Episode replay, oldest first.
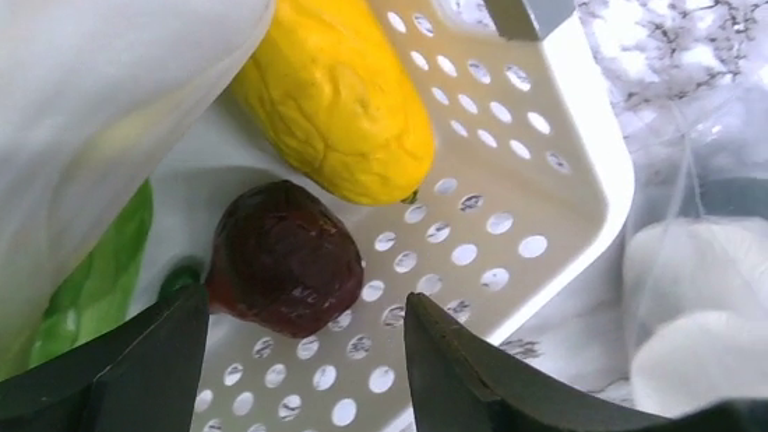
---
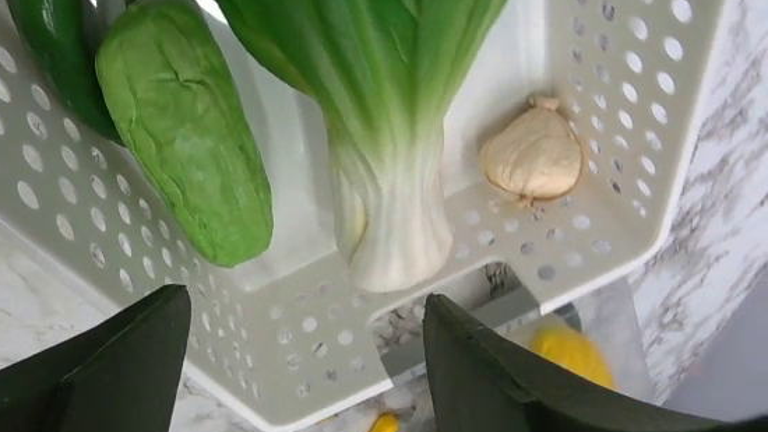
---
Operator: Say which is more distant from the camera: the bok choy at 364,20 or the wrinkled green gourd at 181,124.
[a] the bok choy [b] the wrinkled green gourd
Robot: b
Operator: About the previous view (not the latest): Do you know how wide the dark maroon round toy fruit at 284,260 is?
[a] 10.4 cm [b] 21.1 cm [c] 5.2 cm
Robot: c
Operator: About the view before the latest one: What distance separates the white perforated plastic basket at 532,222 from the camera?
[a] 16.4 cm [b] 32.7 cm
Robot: a
